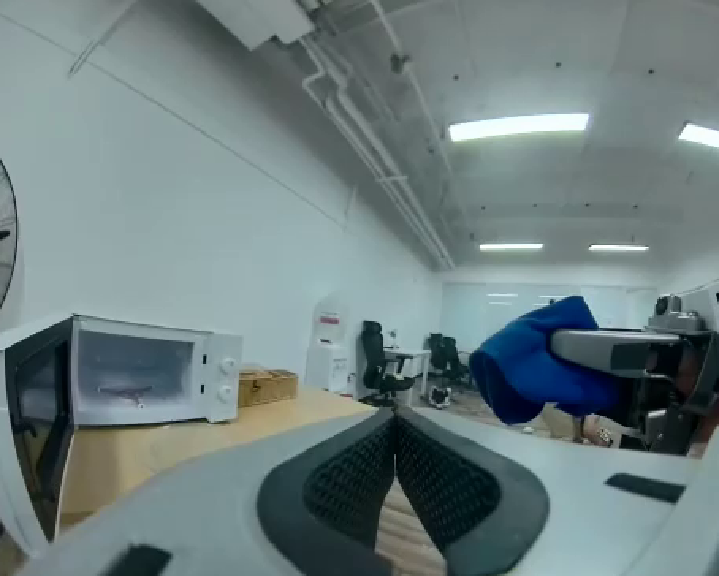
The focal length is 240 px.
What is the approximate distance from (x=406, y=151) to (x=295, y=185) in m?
1.80

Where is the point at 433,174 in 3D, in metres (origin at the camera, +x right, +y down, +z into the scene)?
(1.222, -1.941, 3.725)

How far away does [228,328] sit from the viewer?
5.182 feet

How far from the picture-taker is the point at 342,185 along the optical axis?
8.581ft

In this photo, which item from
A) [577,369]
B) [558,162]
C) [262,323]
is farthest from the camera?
[558,162]

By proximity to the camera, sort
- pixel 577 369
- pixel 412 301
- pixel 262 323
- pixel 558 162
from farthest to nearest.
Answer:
pixel 412 301
pixel 558 162
pixel 262 323
pixel 577 369

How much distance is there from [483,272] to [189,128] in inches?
208.92

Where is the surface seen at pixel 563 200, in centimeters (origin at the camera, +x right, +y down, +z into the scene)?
(362.2, -162.0, 329.1)

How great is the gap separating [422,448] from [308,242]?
224.2cm

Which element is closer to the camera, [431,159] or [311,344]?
[311,344]

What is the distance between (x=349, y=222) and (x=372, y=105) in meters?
1.28

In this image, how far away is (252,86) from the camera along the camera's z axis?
1542 millimetres

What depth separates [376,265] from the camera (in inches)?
128.84

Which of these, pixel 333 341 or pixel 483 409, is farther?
pixel 483 409

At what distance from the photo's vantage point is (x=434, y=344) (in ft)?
14.48

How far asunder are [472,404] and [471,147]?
378.3 centimetres

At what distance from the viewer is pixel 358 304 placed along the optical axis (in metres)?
2.93

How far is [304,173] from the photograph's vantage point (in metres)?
2.13

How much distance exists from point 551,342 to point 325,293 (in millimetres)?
2325

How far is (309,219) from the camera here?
2.22m

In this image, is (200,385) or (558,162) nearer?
(200,385)

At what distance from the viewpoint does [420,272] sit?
15.727 ft

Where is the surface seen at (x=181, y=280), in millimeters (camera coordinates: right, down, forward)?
(-1088, -44, 1309)
